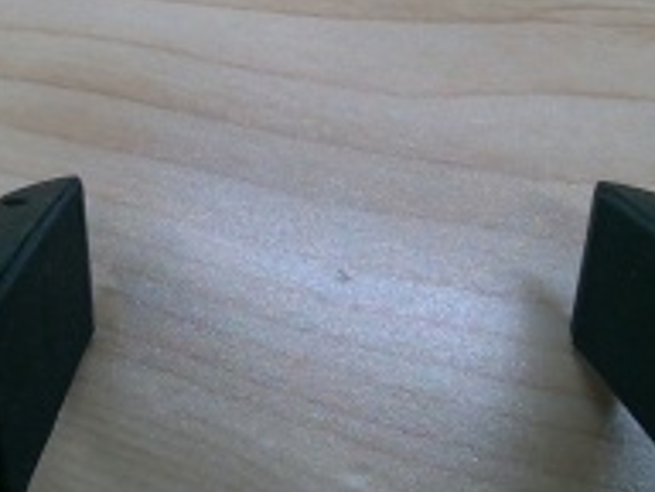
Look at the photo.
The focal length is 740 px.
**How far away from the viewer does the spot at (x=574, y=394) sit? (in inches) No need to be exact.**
4 inches.

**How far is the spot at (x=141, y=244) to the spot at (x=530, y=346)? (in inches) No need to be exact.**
2 inches.

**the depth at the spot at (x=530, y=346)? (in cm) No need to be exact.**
11 centimetres.

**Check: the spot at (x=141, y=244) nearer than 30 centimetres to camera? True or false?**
True.

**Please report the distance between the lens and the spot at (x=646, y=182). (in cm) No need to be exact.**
12 centimetres.

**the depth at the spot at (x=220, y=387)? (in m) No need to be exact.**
0.10 metres.

